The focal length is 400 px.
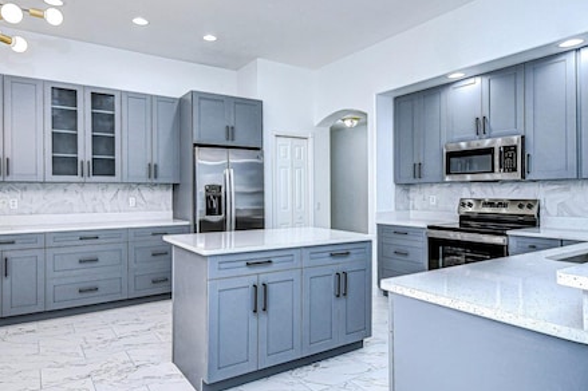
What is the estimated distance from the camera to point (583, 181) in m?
3.63

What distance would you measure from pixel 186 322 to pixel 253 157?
2688 mm

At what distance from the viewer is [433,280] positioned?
1574 millimetres

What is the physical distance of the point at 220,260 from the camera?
2.39m

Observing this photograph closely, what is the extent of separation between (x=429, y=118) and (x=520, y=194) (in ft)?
3.88

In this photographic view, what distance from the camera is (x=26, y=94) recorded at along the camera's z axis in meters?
3.92

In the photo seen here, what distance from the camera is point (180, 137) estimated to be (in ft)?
16.1

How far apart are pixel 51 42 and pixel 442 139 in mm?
4432

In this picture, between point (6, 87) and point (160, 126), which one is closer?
point (6, 87)

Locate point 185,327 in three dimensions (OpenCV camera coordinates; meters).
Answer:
(-0.73, 0.87, 2.67)

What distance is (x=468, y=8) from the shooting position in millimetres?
3722

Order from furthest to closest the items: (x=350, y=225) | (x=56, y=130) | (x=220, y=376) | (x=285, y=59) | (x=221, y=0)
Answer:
(x=350, y=225)
(x=285, y=59)
(x=56, y=130)
(x=221, y=0)
(x=220, y=376)

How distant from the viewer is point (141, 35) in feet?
14.0

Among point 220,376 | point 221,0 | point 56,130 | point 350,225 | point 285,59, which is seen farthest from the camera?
point 350,225

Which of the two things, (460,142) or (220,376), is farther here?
(460,142)

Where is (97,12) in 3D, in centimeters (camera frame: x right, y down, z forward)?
(-190, -177, 367)

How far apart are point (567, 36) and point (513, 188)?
1517 mm

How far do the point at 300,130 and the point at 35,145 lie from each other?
3.23 meters

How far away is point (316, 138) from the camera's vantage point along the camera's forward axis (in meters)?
5.78

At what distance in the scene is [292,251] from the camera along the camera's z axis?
271 centimetres

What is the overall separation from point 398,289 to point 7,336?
354cm

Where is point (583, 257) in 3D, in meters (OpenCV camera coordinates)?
(1.56, 0.33, 2.31)

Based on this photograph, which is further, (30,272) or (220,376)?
(30,272)
